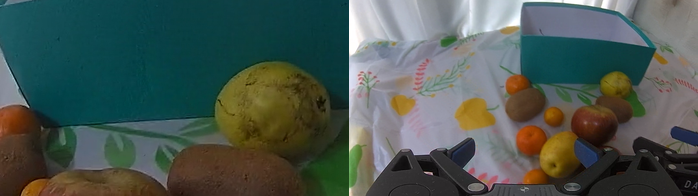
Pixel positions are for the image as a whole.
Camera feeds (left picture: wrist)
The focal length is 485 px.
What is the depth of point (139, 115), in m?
0.343
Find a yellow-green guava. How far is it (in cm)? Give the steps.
Pixel: (272, 101)
Endpoints: (218, 93), (329, 122)
Size in pixels = sqrt((329 - 218)**2 + (122 - 93)**2) = 115 px
Actual size ~ 6.5 cm
Depth = focal length * actual size / size in pixels = 485 * 6.5 / 115 = 27.4 cm
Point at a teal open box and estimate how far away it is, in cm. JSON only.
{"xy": [219, 32], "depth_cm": 28.4}
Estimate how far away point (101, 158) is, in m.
0.327
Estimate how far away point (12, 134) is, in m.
0.311
